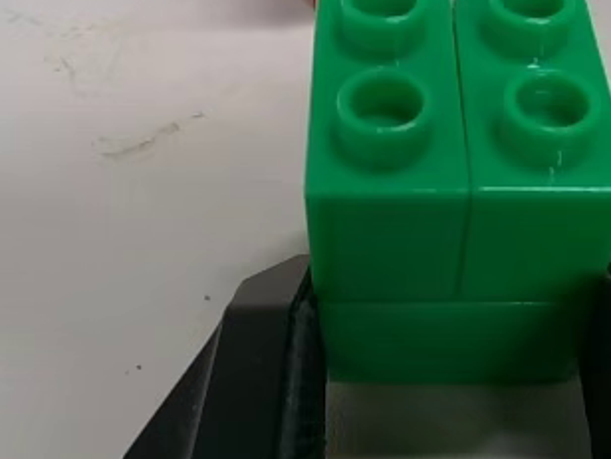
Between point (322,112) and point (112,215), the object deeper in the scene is point (112,215).
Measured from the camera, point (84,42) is 15.5 cm away.
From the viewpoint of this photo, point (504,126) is 7.9 cm away.
